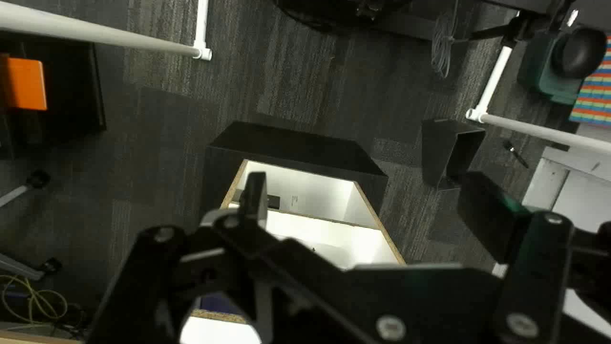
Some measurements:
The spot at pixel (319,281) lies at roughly 3.2 inches from the camera.
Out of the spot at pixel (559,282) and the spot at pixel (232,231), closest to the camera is the spot at pixel (559,282).
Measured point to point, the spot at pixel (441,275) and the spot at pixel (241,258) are 2.2 inches apart.
